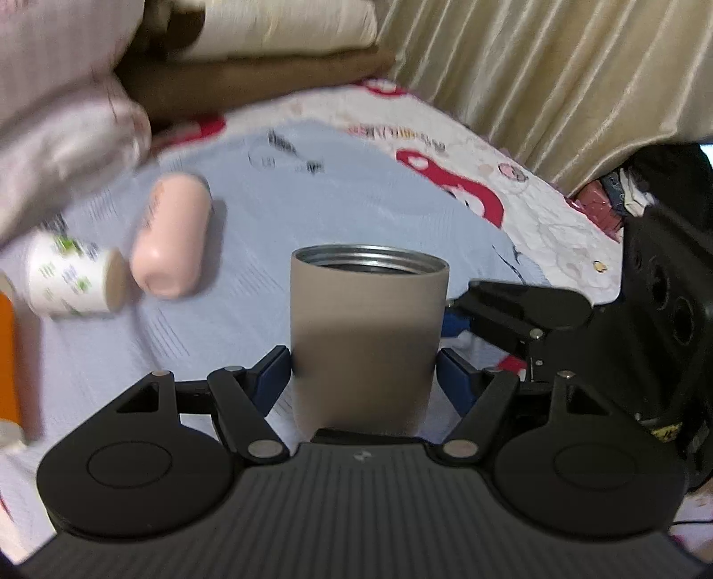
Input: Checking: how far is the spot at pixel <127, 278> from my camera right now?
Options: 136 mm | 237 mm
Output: 237 mm
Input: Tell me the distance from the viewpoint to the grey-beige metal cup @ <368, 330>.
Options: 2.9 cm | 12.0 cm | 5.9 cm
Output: 12.0 cm
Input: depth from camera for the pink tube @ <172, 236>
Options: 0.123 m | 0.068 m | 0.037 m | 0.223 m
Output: 0.223 m
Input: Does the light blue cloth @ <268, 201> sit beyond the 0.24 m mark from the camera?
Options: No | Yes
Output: Yes
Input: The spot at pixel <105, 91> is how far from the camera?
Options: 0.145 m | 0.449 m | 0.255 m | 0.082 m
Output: 0.255 m
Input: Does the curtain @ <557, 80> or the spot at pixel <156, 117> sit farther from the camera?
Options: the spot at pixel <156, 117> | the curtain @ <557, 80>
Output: the curtain @ <557, 80>
